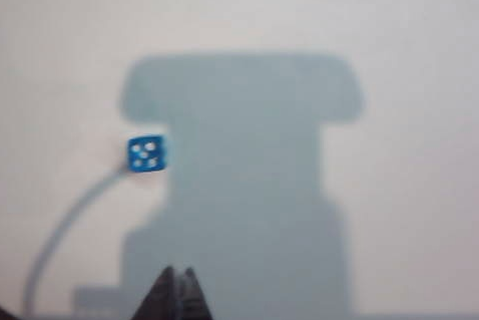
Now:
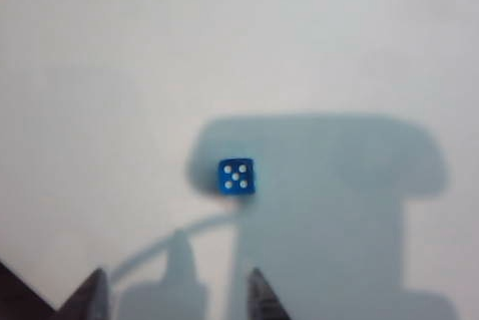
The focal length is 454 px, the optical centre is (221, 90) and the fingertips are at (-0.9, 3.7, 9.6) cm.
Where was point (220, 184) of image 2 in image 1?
[130, 162]
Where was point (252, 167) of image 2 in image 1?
[161, 144]
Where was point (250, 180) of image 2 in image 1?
[159, 157]
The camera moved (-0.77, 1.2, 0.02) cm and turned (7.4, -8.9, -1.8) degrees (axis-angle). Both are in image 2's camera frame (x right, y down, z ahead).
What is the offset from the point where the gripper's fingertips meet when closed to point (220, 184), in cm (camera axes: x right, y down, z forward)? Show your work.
Same point in image 1: (130, 162)
Lens distortion: small
With the camera's turn undone = (130, 162) rotated by (-7.4, 8.9, 1.8) degrees = (197, 220)
Shift in y = 220 - 184 = 36 px
Pixels from centre = 220 - 90 = 130 px
Depth = (focal length * move down - pixels from centre * move ahead) / shift = (454 * 1.2 - 130 * 0.02) / 36 = (544.8 - 2.6) / 36 = 542.2 / 36 = 15.1 cm
Right of the camera = (x - centre x) * depth / focal length = (220 - 221) * 15.1 / 454 = 0.0 cm
Down from the camera = (y - centre y) * depth / focal length = (184 - 90) * 15.1 / 454 = 3.1 cm
Offset = (right, down, depth) - fingertips = (0.0, 3.1, 15.1) - (-0.9, 3.7, 9.6) = (0.9, -0.6, 5.5) cm
Between the fingers? no
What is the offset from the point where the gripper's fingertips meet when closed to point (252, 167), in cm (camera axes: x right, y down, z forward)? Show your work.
Same point in image 1: (161, 144)
Lens distortion: small
With the camera's turn undone = (161, 144) rotated by (-7.4, 8.9, 1.8) degrees = (229, 203)
Shift in y = 203 - 167 = 36 px
Pixels from centre = 203 - 90 = 113 px
Depth = (focal length * move down - pixels from centre * move ahead) / shift = (454 * 1.2 - 113 * 0.02) / 36 = (544.8 - 2.26) / 36 = 542.54 / 36 = 15.1 cm
Right of the camera = (x - centre x) * depth / focal length = (252 - 221) * 15.1 / 454 = 1.0 cm
Down from the camera = (y - centre y) * depth / focal length = (167 - 90) * 15.1 / 454 = 2.6 cm
Offset = (right, down, depth) - fingertips = (1.0, 2.6, 15.1) - (-0.9, 3.7, 9.6) = (1.9, -1.1, 5.5) cm
Between the fingers? no
